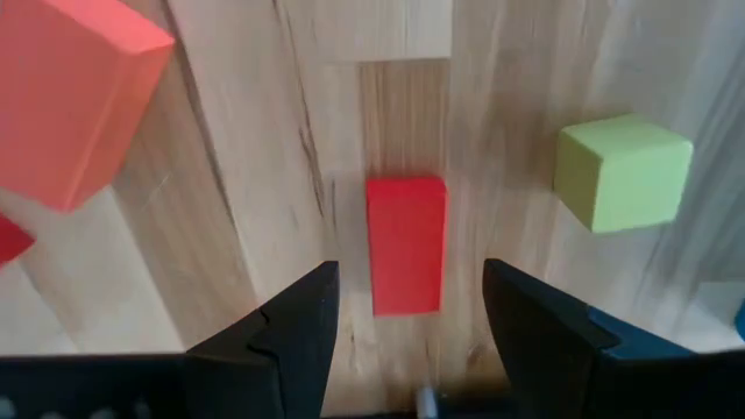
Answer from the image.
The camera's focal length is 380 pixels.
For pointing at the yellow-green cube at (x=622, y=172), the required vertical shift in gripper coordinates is up.
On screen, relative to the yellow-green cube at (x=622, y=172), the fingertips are lower.
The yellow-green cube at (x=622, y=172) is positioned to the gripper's right.
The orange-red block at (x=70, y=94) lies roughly 10.8 cm from the fingertips.
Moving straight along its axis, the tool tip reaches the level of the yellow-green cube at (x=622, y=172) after 2.2 cm.
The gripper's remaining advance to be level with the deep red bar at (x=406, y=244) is 4.2 cm.
